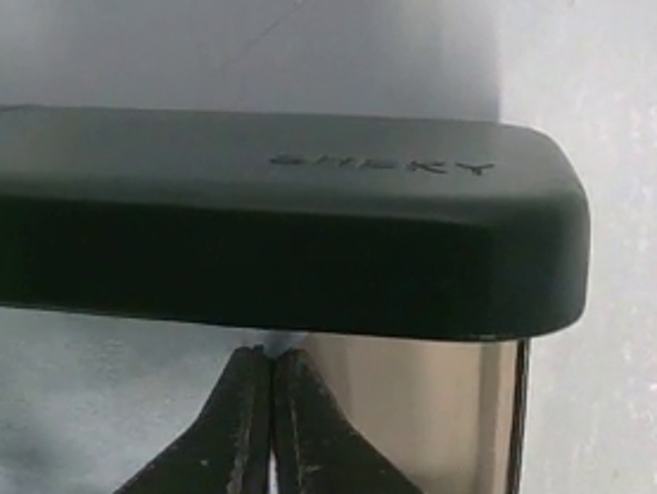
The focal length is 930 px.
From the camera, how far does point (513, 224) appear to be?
9.2cm

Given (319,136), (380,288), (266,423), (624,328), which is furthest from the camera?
(624,328)

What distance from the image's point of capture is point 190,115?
169mm

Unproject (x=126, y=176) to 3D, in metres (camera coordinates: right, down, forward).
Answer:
(-0.022, -0.008, 0.100)

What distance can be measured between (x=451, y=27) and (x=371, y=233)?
0.085m

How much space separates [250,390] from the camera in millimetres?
122

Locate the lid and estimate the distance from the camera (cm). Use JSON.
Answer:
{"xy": [34, 214], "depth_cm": 9.5}

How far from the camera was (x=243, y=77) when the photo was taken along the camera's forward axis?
17.4 cm

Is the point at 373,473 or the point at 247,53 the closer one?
the point at 373,473

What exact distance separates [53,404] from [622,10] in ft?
0.415

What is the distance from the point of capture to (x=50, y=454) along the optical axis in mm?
182

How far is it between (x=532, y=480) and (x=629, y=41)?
0.082 metres

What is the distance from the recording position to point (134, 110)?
17.7cm

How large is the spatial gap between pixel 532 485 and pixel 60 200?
0.118 metres

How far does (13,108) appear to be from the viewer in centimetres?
17.4

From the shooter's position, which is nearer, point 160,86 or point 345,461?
point 345,461

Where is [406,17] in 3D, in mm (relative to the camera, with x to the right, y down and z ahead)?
(14, -41, 167)

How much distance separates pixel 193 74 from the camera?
6.90 inches
